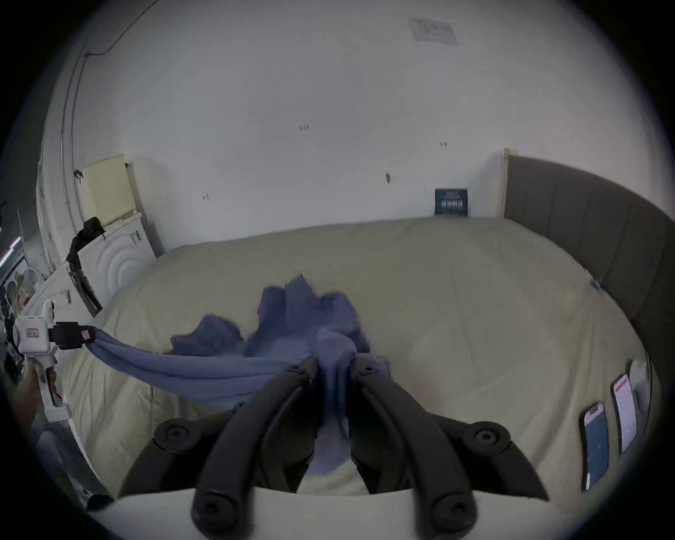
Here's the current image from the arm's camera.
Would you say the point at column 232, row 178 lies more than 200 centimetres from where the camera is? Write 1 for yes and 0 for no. 0
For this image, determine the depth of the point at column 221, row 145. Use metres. 0.767 metres
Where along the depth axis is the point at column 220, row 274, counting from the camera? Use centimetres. 60.5 centimetres
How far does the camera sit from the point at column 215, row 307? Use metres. 0.442 metres
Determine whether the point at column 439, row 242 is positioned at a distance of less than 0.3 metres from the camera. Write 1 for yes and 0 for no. 0
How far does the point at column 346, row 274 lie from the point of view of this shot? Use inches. 19.4 inches
